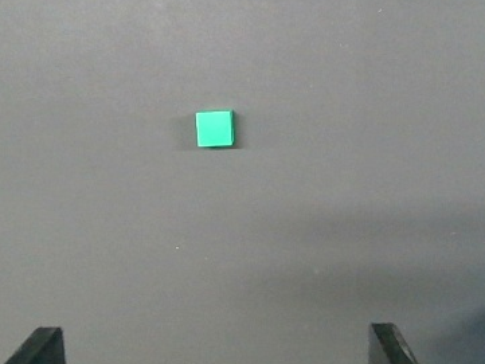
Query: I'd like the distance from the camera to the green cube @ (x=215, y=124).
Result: Approx. 54.1cm.
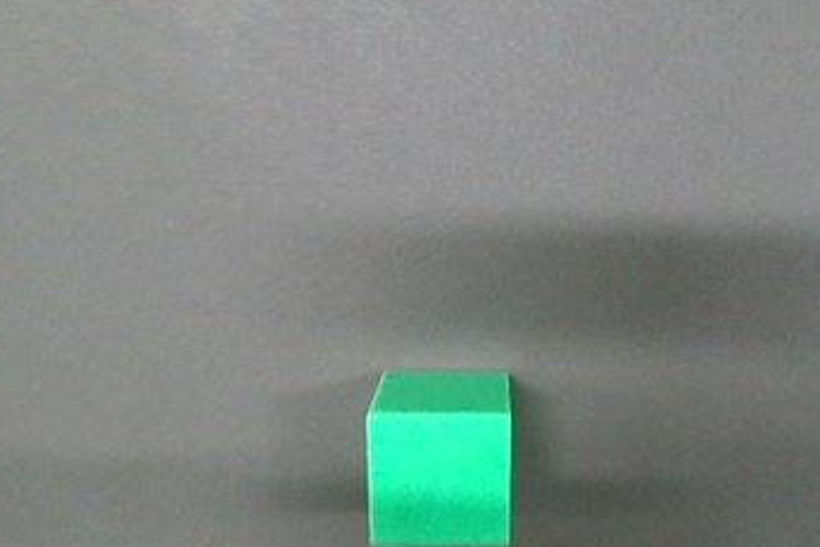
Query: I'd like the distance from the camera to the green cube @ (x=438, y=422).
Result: Approx. 21.3cm.
